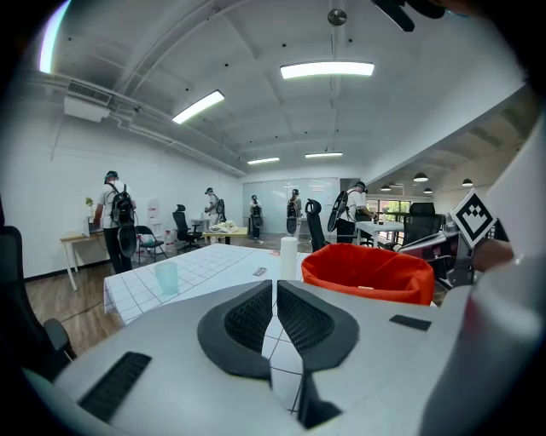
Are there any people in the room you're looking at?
Yes, several people are standing in the room.
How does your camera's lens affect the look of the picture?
It gives a wide fisheye view, with curved lines and dark corners.
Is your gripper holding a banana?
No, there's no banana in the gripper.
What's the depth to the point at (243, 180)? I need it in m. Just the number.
6.12
